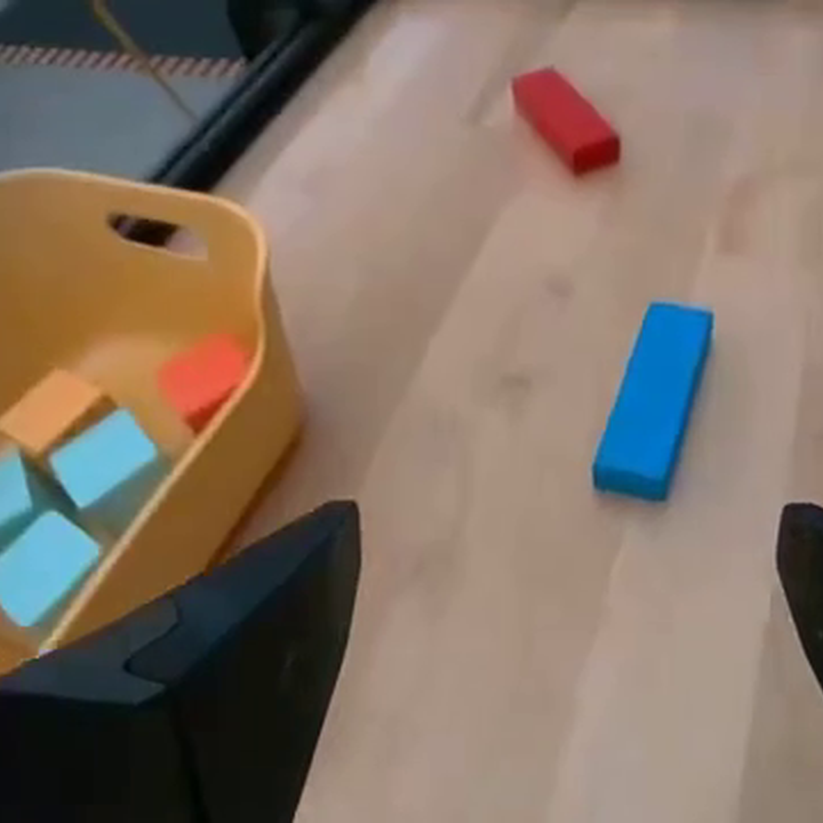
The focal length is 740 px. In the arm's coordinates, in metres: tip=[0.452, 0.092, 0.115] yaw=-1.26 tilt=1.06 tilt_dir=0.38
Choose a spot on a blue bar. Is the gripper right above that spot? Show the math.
Blue bar: pixel (652, 398)
Going straight down, the gripper lands at: (593, 771)
Offset right in the picture ≈ 0.029 m
Offset up in the picture ≈ 0.111 m
Picture right, in the arm's axes = (cos(yaw), sin(yaw)) = (cos(-1.26), sin(-1.26)) = (0.306, -0.952)
Picture up, in the arm's axes = (-sin(yaw), cos(yaw)) = (0.952, 0.306)
Move = offset right · picture right + offset up · picture up = 0.029 · (0.306, -0.952) + 0.111 · (0.952, 0.306) = (0.115, 0.006) m
Goal = tip + move = (0.452, 0.092) + (0.115, 0.006) = (0.567, 0.098) m
Distance to move = √(0.115² + 0.006²) = 0.115 m
Lined up (within 0.02 m)? 0.115 ≥ 0.02, so no
